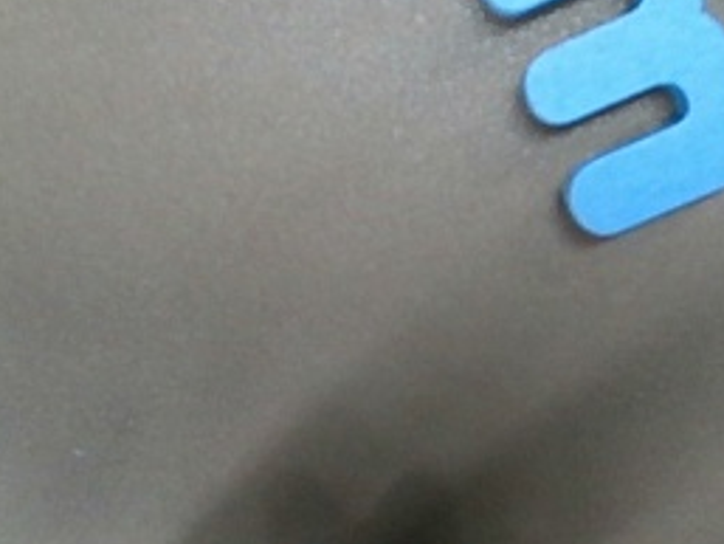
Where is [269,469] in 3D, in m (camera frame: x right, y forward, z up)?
(-0.012, 0.141, -0.026)

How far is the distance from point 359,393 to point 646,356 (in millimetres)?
37

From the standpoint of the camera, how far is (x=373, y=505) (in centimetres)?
14.1

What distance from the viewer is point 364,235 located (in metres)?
0.136

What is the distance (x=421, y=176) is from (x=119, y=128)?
3.7cm

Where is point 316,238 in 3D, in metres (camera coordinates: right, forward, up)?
(-0.005, 0.137, 0.004)

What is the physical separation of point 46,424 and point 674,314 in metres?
0.082

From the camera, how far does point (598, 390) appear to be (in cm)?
13.6

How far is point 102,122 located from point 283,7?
26mm

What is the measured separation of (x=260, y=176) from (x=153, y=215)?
0.014m

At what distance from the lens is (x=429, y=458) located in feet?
0.458

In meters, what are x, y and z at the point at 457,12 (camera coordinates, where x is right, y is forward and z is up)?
(0.012, 0.132, 0.031)

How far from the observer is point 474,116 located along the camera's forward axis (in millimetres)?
133

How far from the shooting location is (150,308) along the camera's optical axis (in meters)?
0.140

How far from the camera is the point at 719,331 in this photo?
0.134 metres

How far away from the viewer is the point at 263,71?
0.135 m

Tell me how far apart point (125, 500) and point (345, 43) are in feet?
0.213

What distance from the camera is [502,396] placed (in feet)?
0.451
